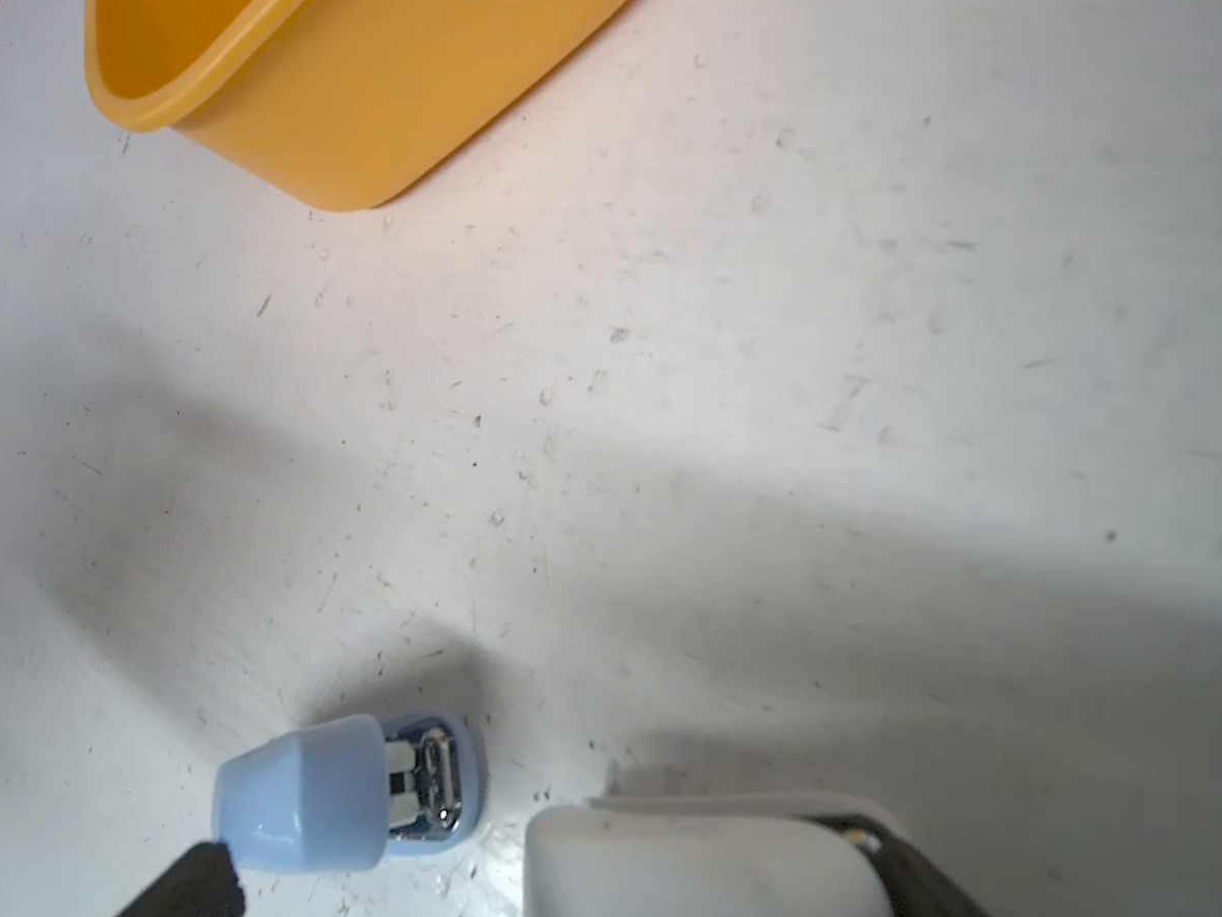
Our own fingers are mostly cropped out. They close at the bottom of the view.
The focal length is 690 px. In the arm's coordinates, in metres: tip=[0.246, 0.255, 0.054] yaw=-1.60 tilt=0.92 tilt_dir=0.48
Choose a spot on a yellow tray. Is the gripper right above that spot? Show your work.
Yellow tray: at (324, 23)
Where the gripper would land: (549, 872)
Error right in the image ≈ -0.040 m
Error up in the image ≈ 0.147 m
Image right, in the arm's axes = (cos(yaw), sin(yaw)) = (cos(-1.60), sin(-1.60)) = (-0.029, -1.000)
Image up, in the arm's axes = (-sin(yaw), cos(yaw)) = (1.000, -0.029)
Move = error right · image right + error up · image up = -0.040 · (-0.029, -1.000) + 0.147 · (1.000, -0.029) = (0.148, 0.036) m
New position = tip + move = (0.246, 0.255) + (0.148, 0.036) = (0.394, 0.291) m
Distance to move = √(0.148² + 0.036²) = 0.152 m
Lined up (within 0.02 m)? 0.152 ≥ 0.02, so no
